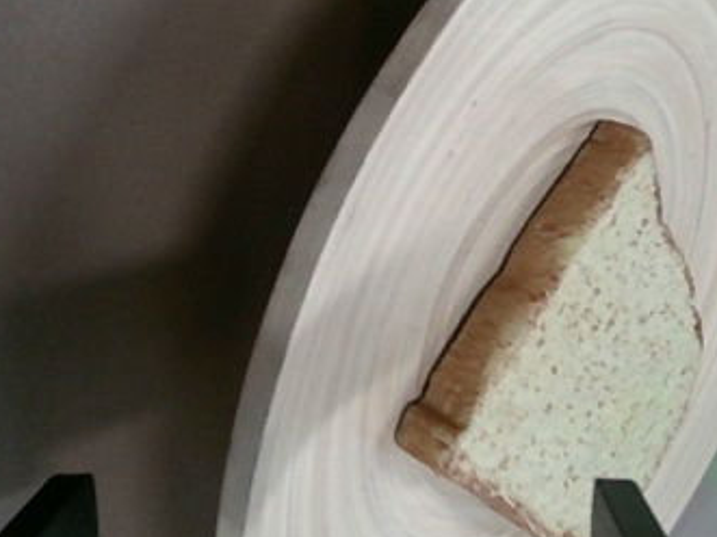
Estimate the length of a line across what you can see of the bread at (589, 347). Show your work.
Real span ~ 10.9 cm
Edge pixels: (488, 503), (666, 229)
Span in pixels = sqrt((666 - 488)**2 + (503 - 229)**2) = 327 px
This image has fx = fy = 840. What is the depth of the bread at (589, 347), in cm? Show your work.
Distance = focal length * real span / span in pixels = 840 * 10.9 / 327 = 28.0 cm
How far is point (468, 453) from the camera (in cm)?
23.5
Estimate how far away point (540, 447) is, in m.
0.267
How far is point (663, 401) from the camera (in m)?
0.328
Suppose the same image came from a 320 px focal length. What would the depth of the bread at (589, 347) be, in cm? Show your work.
Distance = focal length * real span / span in pixels = 320 * 10.9 / 327 = 10.7 cm
